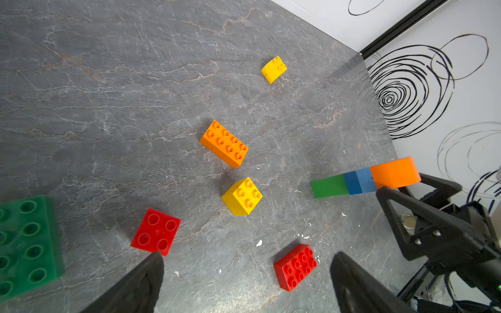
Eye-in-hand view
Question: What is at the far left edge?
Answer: It is a large green toy building brick with round studs.

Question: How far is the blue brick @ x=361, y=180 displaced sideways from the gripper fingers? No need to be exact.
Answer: 159 mm right.

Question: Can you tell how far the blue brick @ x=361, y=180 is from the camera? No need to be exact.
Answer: Around 245 mm.

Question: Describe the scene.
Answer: Toy building bricks in several colours are scattered over a grey marbled surface. At the right, a black robotic gripper is by a row of joined bricks, with a white surface patterned with black swirls behind it. Two dark, blurry shapes, likely the camera's own gripper fingers, show at the bottom edge.

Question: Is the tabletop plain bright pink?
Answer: No, the tabletop is grey with a marbled, veined look.

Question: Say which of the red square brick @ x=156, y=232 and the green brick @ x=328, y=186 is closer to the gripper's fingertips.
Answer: The red square brick.

